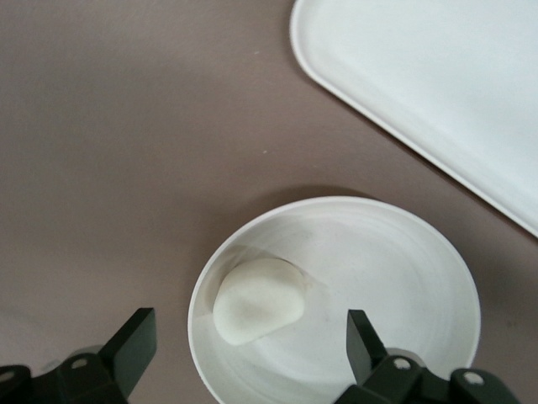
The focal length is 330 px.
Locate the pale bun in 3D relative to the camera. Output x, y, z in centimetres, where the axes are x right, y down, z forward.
(-0.8, 6.0, 20.8)

